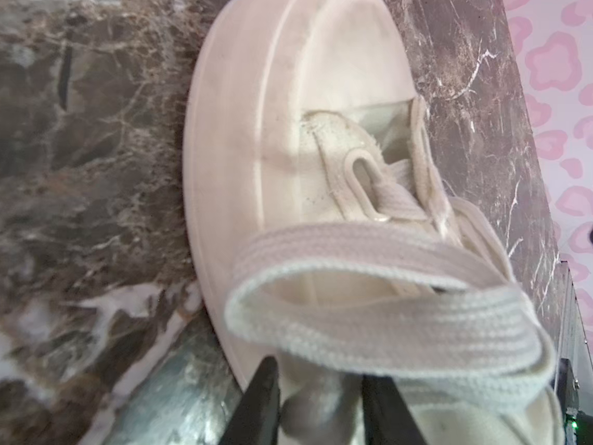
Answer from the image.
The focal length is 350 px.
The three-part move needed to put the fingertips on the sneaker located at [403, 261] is 0.7 inches to the right, 1.5 inches up and 0.1 inches back.
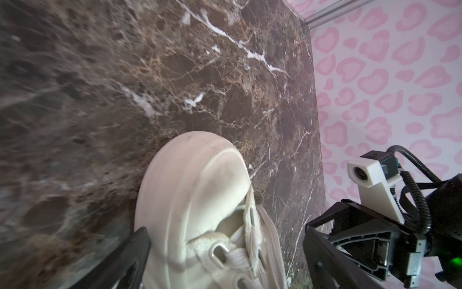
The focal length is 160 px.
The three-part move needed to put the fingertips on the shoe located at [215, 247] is 0.2 inches to the left, 0.4 inches down and 0.1 inches forward.
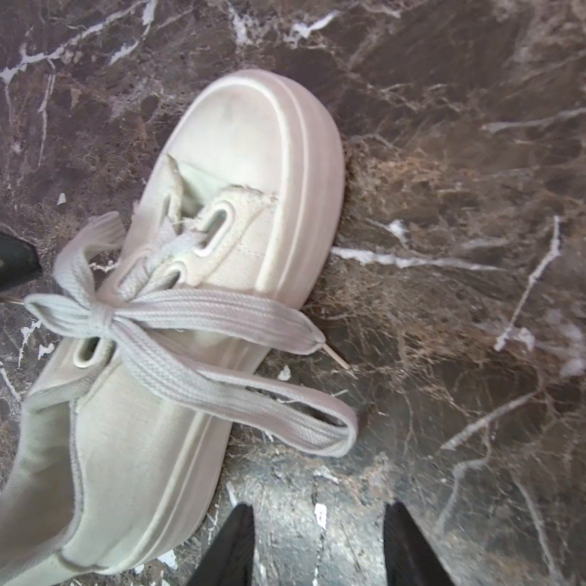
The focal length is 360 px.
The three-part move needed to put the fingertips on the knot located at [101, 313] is 3.4 inches to the left, 0.9 inches up and 2.8 inches forward.
